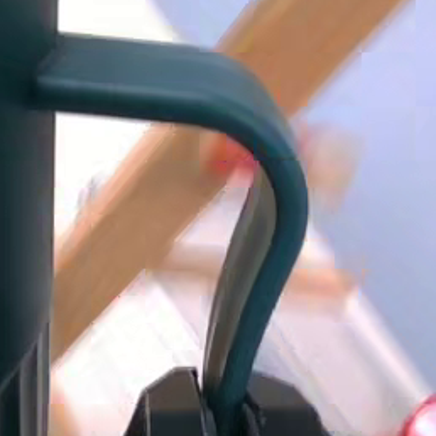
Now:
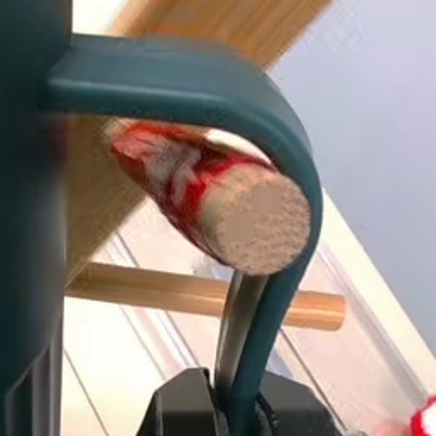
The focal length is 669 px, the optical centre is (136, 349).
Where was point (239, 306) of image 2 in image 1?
on the gripper
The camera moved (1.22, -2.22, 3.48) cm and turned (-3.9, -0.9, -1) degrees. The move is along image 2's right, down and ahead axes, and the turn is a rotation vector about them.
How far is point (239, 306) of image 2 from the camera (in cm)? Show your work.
In image 1: it moves with the camera, so can't triangulate
Depth by eye ≈ 7.4 cm
